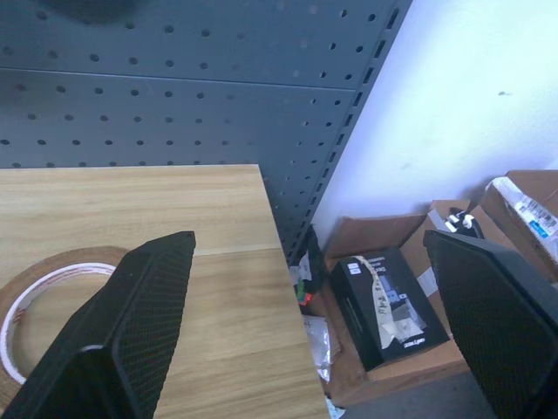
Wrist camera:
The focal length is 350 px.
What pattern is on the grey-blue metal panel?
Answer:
Rows of small holes
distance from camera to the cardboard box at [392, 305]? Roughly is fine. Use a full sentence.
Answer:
The depth at the cardboard box at [392, 305] is 73 cm.
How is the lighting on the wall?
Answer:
The wall is brightly lit, nearly washed out in places, with a bluish-purple tint toward the panel.
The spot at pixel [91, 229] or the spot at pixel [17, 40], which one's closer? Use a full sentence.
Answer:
Measured from the camera, the closer of the spot at pixel [17, 40] and the spot at pixel [91, 229] is the spot at pixel [17, 40].
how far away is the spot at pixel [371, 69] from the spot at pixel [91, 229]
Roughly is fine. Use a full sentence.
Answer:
The straight-line distance between the spot at pixel [91, 229] and the spot at pixel [371, 69] is 27 cm.
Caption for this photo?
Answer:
Gripper over a wooden table beside cardboard boxes
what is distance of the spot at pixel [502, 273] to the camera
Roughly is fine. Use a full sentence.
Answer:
The distance from the camera to the spot at pixel [502, 273] is 7 cm.
